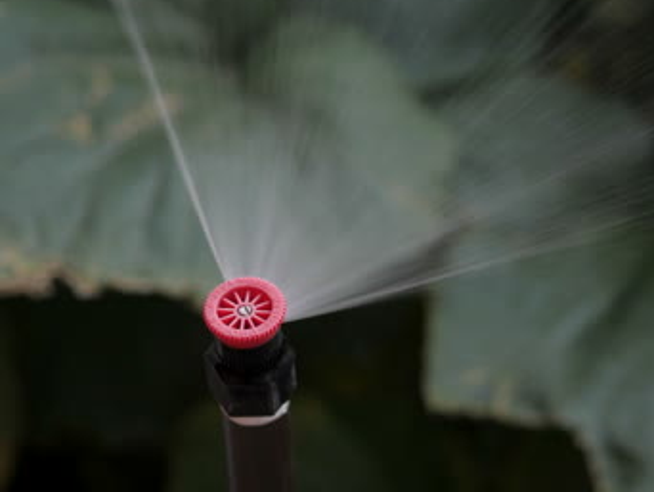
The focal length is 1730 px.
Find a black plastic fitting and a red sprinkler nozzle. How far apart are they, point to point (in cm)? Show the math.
Black plastic fitting: pixel (251, 378), depth ≈ 48.9 cm
Red sprinkler nozzle: pixel (245, 313), depth ≈ 48.8 cm
Gap across the image ≈ 1.8 cm
Depth gap = 48.9 - 48.8 = 0.1 cm
Total distance = sqrt(gap across the image^2 + depth gap^2) = sqrt(1.8^2 + 0.1^2) = 1.8 cm
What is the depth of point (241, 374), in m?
0.490
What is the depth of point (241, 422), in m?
0.501
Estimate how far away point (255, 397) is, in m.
0.491
